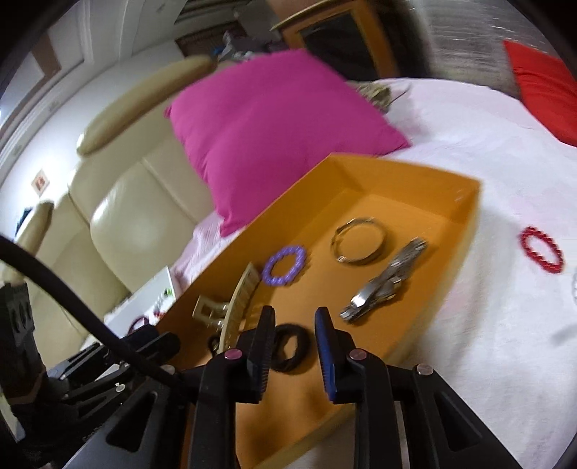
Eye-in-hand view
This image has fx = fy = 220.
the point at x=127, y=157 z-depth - 16.7 inches
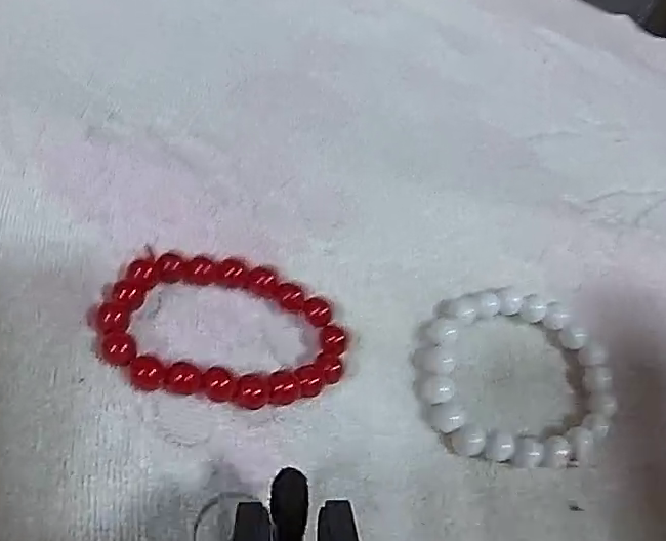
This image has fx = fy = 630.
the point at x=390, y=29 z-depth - 13.1 inches
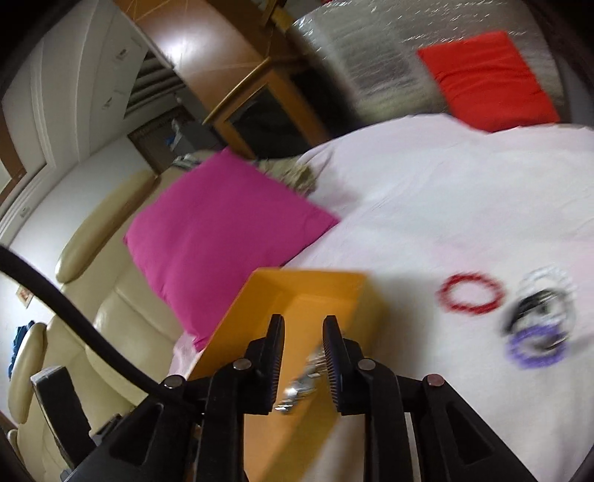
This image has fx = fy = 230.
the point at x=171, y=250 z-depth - 15.1 inches
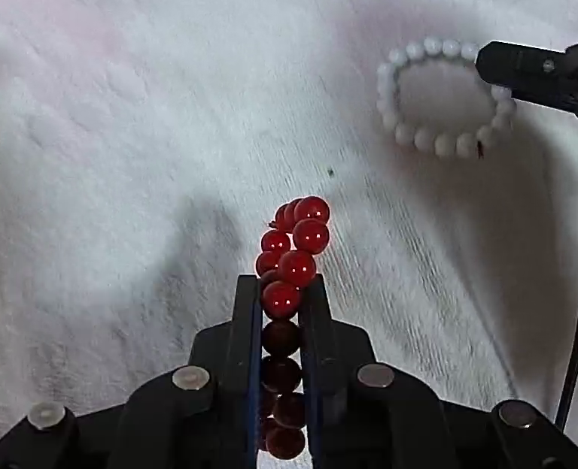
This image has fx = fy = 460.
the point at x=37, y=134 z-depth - 6.2 inches
